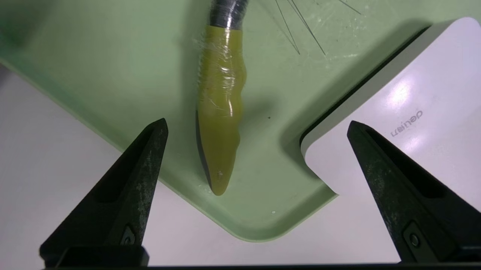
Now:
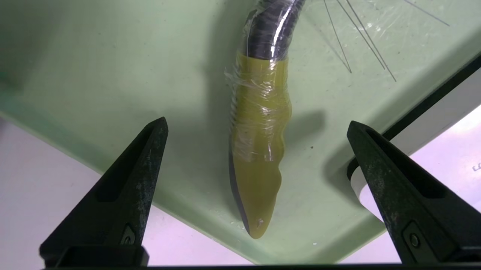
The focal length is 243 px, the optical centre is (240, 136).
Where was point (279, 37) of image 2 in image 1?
[234, 11]
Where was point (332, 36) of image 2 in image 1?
[283, 22]
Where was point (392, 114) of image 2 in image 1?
[335, 92]
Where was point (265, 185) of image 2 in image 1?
[224, 139]
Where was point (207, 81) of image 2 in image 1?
[182, 52]
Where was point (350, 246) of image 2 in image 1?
[303, 214]
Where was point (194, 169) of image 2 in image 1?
[168, 131]
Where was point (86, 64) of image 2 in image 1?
[83, 30]
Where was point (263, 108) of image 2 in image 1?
[222, 68]
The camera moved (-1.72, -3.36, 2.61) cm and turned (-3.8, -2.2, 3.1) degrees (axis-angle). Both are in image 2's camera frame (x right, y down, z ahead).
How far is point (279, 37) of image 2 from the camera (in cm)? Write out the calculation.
In image 1: (234, 11)
Lens distortion: small
With the camera's turn undone = (234, 11) rotated by (3.8, 2.2, -3.1) degrees = (236, -10)
Disparity in y = -10 - 37 = -47 px
Pixels from centre = -10 - 136 = -146 px
Depth = (focal length · move down - pixels from centre · move ahead) / disparity = (243 · (-3.36) - (-146) · 2.61) / (-47) = (-816.48 - (-381.06)) / (-47) = -435.42 / (-47) = 9.3 cm
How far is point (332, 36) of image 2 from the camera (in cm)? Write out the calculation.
In image 1: (283, 22)
Lens distortion: small
With the camera's turn undone = (283, 22) rotated by (3.8, 2.2, -3.1) degrees = (287, -2)
Disparity in x = 287 - 332 = -45 px
Pixels from centre = 287 - 240 = 47 px
Depth = (focal length · move right - pixels from centre · move ahead) / disparity = (243 · (-1.72) - 47 · 2.61) / (-45) = (-417.96 - 122.67) / (-45) = -540.63 / (-45) = 12.0 cm
